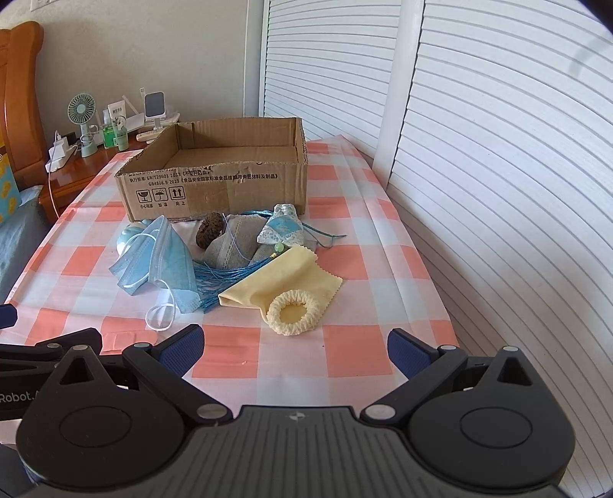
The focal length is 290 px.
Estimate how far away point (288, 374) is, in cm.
21.9
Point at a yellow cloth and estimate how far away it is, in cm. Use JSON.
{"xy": [297, 270], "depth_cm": 27.4}
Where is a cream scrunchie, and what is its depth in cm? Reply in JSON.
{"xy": [303, 298], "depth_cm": 25.7}
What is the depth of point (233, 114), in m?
1.05
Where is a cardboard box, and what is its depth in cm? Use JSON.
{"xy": [233, 165], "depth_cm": 31.5}
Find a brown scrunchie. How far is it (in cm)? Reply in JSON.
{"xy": [213, 223], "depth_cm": 31.0}
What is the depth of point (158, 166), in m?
0.44
